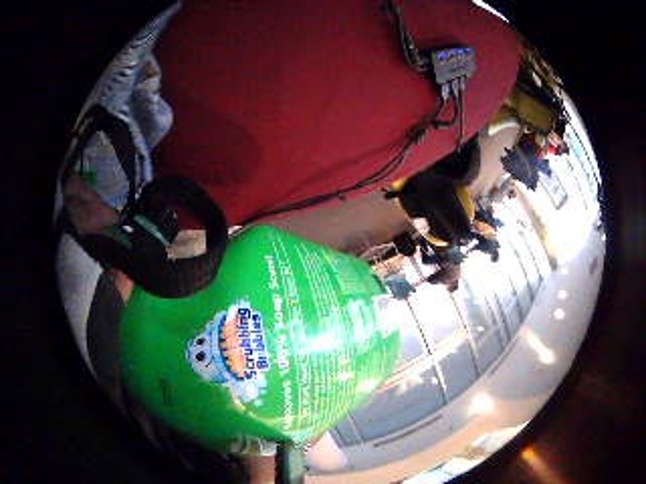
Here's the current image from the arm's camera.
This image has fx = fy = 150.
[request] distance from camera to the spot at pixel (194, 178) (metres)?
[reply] approximately 0.112 m
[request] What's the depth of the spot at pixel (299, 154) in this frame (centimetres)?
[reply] approximately 14.2 cm
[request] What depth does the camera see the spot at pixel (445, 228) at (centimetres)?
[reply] approximately 69.1 cm
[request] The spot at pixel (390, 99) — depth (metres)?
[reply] approximately 0.114 m
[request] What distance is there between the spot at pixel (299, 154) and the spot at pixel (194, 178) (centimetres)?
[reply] approximately 10.9 cm
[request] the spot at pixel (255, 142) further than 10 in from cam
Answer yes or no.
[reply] no
